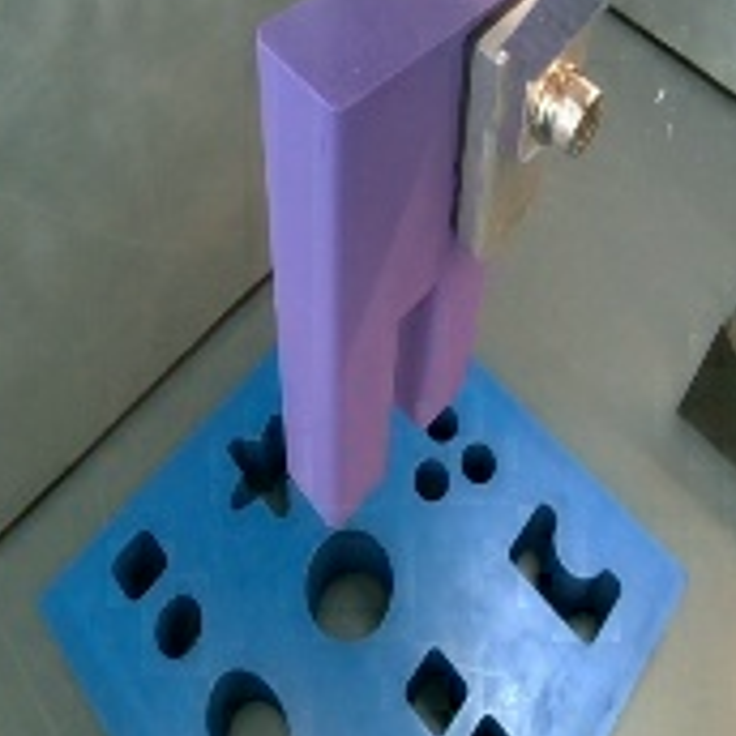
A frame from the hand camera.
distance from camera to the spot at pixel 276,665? approximately 32.6 centimetres
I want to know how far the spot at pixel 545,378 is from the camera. approximately 44.2 centimetres
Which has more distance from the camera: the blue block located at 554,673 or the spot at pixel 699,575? the spot at pixel 699,575
